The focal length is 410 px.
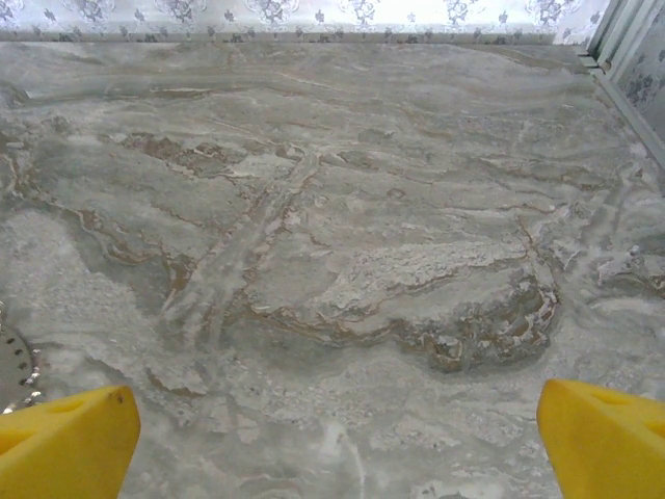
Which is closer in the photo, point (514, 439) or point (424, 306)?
point (514, 439)

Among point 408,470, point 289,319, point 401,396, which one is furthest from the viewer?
point 289,319

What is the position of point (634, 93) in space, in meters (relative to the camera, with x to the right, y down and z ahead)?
(0.370, -0.193, 0.494)

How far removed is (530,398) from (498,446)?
3.5 centimetres

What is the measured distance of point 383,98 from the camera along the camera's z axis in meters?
0.421

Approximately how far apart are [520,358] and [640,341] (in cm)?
8.0

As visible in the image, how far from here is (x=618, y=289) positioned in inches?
10.80

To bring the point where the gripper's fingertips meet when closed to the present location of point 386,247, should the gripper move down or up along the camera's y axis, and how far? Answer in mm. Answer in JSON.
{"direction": "up", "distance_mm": 37}

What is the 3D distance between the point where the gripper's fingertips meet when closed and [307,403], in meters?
0.145

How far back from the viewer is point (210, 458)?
0.211m

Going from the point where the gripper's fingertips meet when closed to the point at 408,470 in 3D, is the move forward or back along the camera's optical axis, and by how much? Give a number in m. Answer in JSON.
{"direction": "forward", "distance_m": 0.114}

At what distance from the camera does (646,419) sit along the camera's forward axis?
71mm

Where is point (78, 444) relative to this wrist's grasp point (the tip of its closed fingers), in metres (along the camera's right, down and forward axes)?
(-0.049, 0.001, -0.019)

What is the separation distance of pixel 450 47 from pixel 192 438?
49.3 centimetres

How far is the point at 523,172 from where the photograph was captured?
13.75 inches

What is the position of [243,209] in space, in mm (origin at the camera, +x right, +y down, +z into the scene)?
(-72, -32, 322)

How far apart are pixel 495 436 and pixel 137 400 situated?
20.0cm

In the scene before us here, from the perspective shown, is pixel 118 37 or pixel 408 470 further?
pixel 118 37

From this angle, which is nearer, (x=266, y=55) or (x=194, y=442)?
(x=194, y=442)

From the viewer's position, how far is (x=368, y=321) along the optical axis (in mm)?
260

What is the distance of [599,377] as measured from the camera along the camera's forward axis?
0.776ft

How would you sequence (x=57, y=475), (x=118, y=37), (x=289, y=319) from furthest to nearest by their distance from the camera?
(x=118, y=37) → (x=289, y=319) → (x=57, y=475)

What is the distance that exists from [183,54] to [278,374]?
1.371ft

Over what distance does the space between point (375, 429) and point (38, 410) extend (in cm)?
17.5

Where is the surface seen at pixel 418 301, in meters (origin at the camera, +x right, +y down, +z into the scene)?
(0.056, 0.034, 0.269)

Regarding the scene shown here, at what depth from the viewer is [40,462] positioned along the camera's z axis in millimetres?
66

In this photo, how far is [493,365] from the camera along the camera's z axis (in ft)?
0.793
